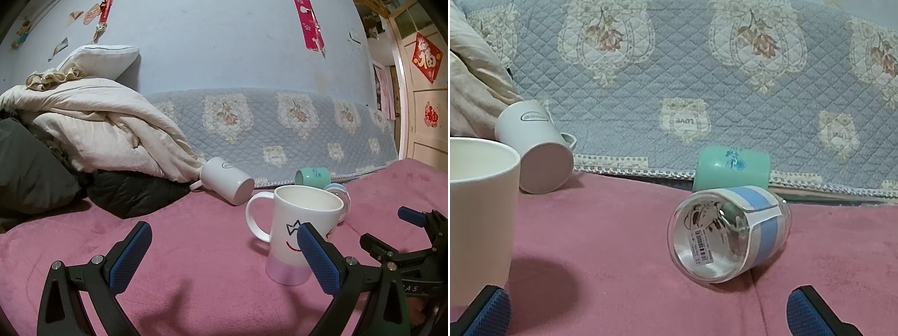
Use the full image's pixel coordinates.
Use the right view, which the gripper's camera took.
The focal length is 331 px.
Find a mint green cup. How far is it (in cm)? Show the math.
Pixel: (731, 164)
Edge pixels: (695, 169), (769, 166)
Apparent size = √((769 - 695)² + (169 - 166)²) = 74 px
True size ≈ 9.0 cm
Depth = focal length · true size / apparent size = 331 · 9.0 / 74 = 40.3 cm
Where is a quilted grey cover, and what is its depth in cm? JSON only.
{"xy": [731, 81], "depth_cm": 55.6}
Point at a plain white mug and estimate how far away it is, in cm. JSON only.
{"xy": [535, 148], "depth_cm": 34.5}
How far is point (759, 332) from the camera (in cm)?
22.5
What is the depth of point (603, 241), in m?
0.298
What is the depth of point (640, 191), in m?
0.439
